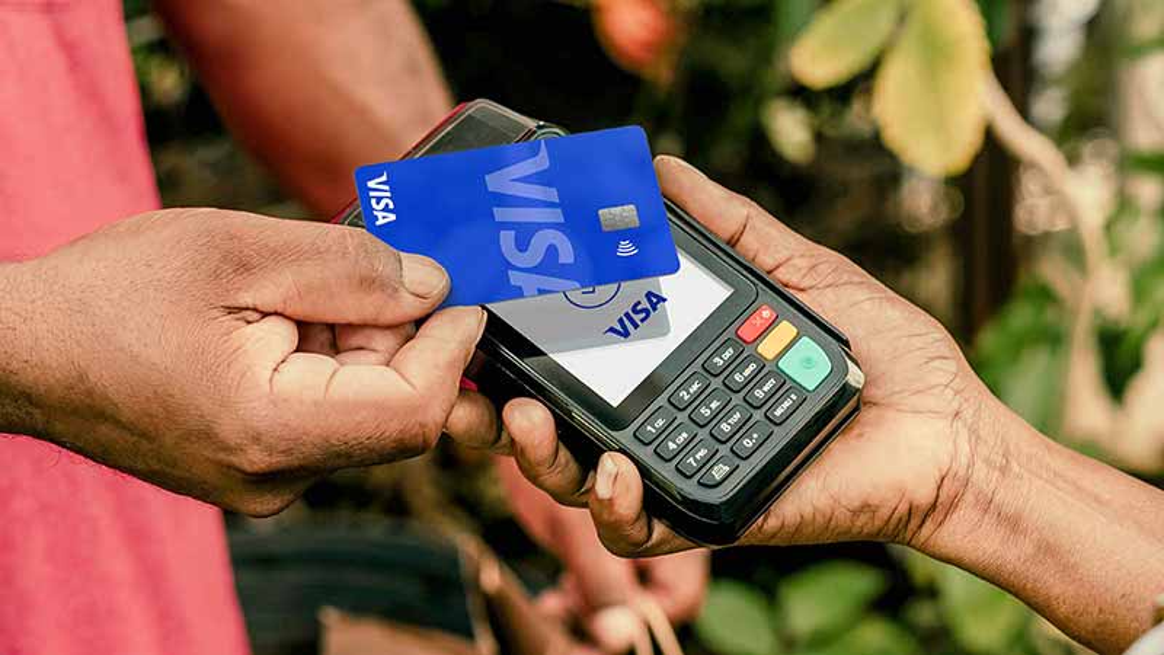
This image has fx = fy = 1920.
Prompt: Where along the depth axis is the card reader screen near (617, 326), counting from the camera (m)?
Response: 0.584 m

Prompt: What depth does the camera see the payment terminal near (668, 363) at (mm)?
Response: 586 mm

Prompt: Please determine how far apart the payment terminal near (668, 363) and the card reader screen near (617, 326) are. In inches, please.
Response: 0.8 in

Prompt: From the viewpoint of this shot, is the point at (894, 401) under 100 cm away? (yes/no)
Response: yes

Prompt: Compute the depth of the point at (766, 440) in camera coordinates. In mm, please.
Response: 568 mm

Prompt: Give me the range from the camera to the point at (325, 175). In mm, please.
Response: 735 mm

